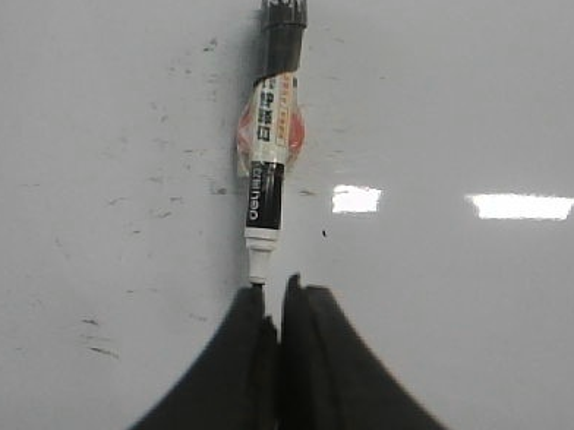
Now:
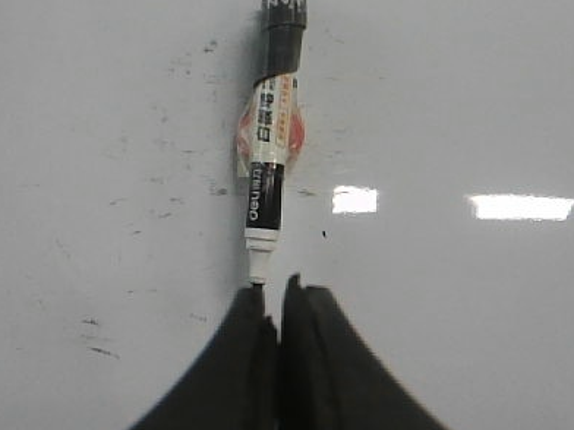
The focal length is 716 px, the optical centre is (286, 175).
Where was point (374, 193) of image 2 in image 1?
[374, 193]
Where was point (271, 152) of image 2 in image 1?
[271, 152]
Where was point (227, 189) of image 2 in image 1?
[227, 188]
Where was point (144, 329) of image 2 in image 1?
[143, 329]
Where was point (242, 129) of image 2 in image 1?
[242, 128]
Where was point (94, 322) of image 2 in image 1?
[93, 322]
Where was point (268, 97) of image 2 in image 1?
[268, 96]
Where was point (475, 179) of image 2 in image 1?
[475, 178]
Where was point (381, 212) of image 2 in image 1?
[382, 212]
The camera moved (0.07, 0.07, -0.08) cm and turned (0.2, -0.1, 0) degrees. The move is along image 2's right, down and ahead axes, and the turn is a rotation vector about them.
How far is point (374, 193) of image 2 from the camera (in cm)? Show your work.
Same point in image 1: (374, 193)
Lens distortion: small
Without the rotation = (374, 193) rotated by (-0.2, 0.1, 0) degrees = (375, 196)
Disparity in y = 196 - 193 = 3 px, too small to triangulate
Depth ≈ 32.7 cm
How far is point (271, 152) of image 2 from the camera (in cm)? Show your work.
Same point in image 1: (271, 152)
Lens distortion: small
Without the rotation = (271, 152) rotated by (-0.2, 0.1, 0) degrees = (272, 155)
Disparity in y = 155 - 152 = 3 px, too small to triangulate
Depth ≈ 30.2 cm
